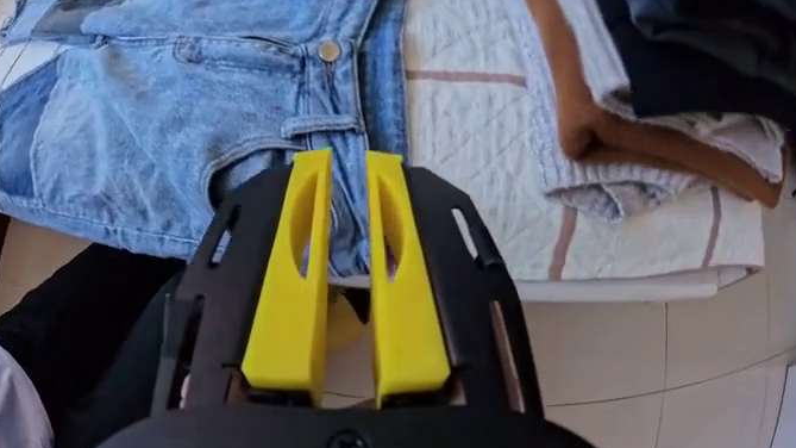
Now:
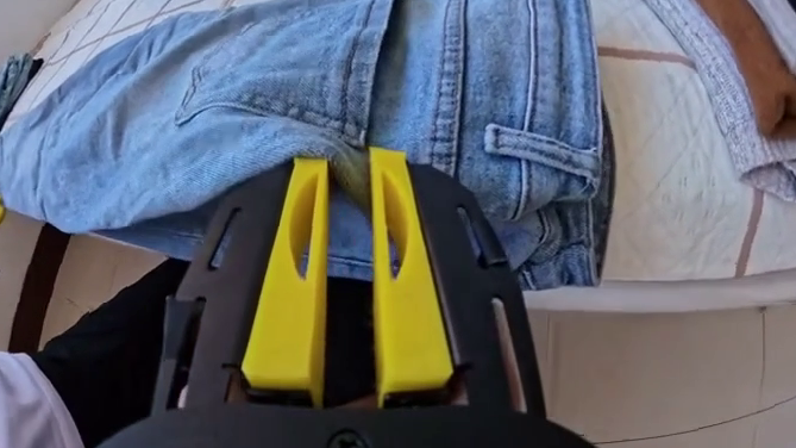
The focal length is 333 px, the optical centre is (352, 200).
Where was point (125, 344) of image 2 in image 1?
[63, 316]
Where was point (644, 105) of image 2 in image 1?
[453, 126]
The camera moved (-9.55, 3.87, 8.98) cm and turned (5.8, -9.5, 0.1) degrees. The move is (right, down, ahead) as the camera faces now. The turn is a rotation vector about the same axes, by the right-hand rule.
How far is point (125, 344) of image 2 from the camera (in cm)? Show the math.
Match in image 1: (63, 316)
Lens distortion: too large to triangulate
Estimated depth: about 39.6 cm
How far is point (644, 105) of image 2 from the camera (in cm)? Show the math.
Match in image 1: (453, 126)
Lens distortion: too large to triangulate
Estimated depth: about 21.2 cm
